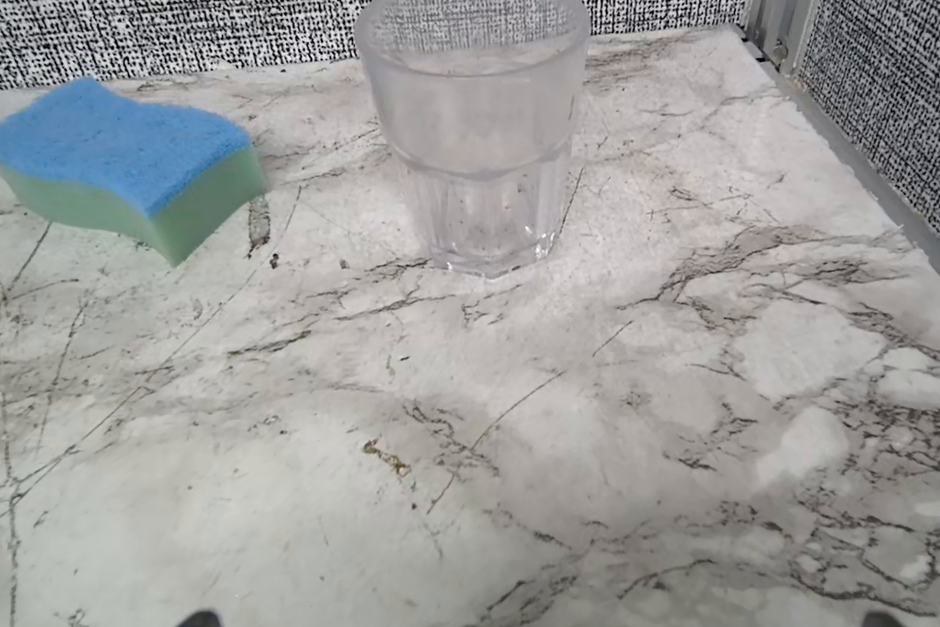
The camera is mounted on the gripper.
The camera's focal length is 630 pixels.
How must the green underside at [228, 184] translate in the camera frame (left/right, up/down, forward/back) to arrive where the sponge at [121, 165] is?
3.7 centimeters left, 0.5 centimeters up and 1.6 centimeters back

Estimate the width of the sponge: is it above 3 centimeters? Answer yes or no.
yes

